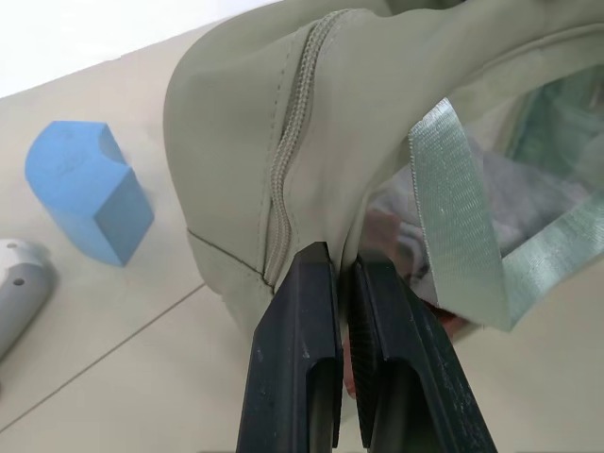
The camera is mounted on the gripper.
Are the camera and the spot at (431, 166) separated by more than 20 cm? Answer in JSON. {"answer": false}
Depth of the spot at (98, 347) minus depth of the zipper at (279, 180)? Give it in cm. Answer in JSON. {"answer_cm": 10.6}
What's the 3D distance the mint strap at (462, 217) to the zipper at (279, 180)? Give it in cm. Answer in JSON. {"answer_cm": 5.1}
Can you tell me which is farther away, the mint strap at (462, 217) or the spot at (70, 147)? Answer in JSON. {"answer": "spot at (70, 147)"}
